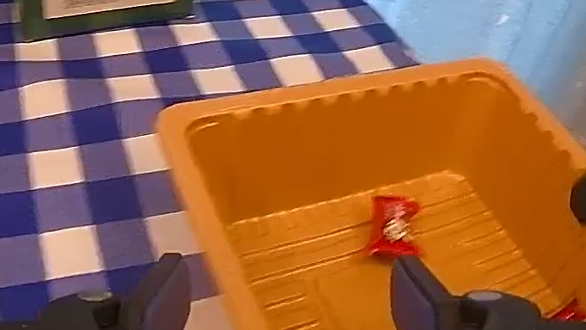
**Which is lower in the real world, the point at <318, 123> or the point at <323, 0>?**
point at <323, 0>

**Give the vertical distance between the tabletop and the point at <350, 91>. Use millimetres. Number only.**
62

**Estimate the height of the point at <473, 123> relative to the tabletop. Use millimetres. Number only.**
34

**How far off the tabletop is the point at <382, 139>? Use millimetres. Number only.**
31

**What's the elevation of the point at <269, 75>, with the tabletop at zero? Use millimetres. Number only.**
0

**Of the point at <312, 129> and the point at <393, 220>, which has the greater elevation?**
point at <312, 129>

